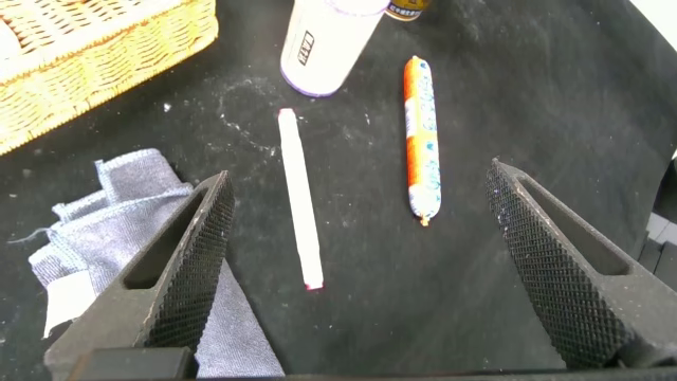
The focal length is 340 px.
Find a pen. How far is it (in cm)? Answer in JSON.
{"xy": [299, 196], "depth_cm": 27.9}
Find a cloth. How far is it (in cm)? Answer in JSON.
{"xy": [116, 212], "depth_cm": 20.9}
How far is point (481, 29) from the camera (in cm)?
42.9
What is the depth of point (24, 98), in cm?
21.1
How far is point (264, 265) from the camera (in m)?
0.262
